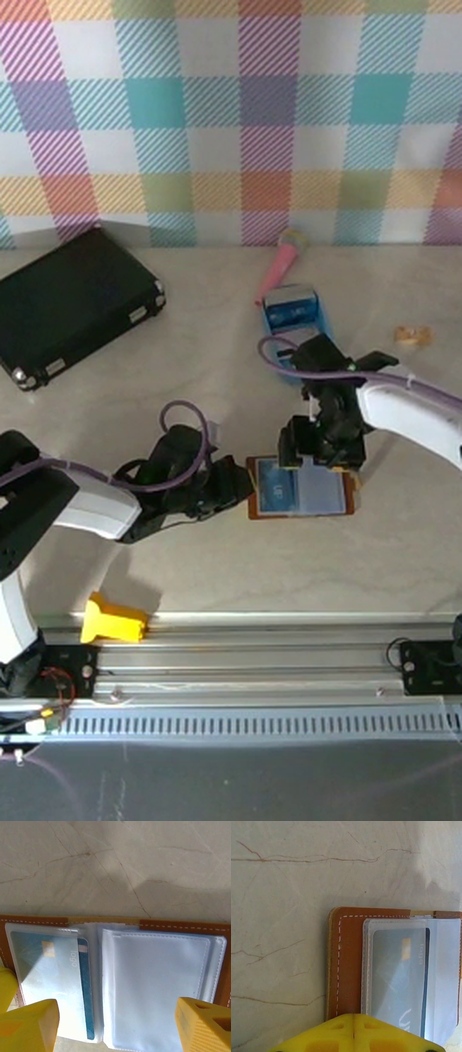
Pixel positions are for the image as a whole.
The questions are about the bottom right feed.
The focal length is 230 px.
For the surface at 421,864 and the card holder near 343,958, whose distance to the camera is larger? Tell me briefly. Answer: The surface at 421,864.
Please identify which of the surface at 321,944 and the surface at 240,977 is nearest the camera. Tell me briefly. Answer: The surface at 240,977.
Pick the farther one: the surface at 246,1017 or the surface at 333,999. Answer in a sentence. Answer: The surface at 333,999 is further.
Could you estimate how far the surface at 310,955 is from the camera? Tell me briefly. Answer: Maybe 8.3 centimeters.
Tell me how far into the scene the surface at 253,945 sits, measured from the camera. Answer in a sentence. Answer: It's 6.7 centimeters away.
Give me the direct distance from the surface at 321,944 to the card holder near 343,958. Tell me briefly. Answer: approx 1.0 centimeters
